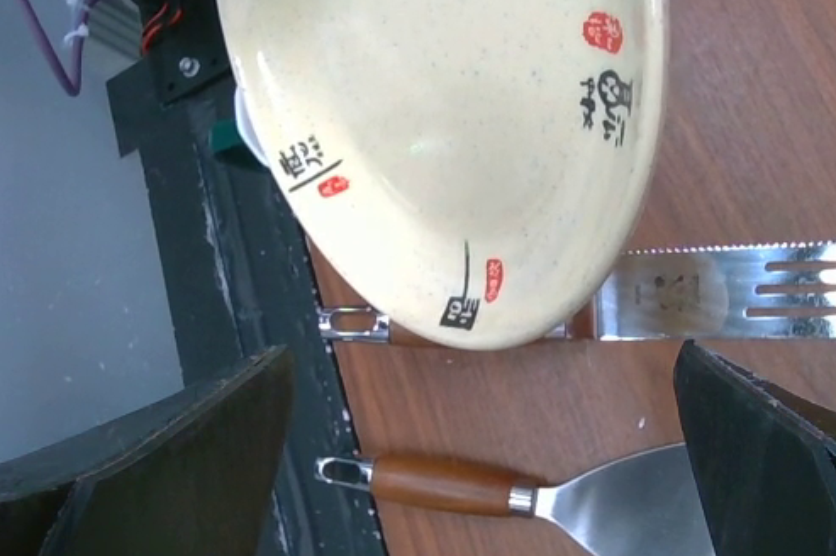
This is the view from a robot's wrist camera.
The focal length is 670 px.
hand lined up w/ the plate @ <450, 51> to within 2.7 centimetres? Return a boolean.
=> false
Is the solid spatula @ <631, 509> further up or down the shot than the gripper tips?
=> down
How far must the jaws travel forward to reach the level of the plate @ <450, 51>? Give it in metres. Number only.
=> 0.064
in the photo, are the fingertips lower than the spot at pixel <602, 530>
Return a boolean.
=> false
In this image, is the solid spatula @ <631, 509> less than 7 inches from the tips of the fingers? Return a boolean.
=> false
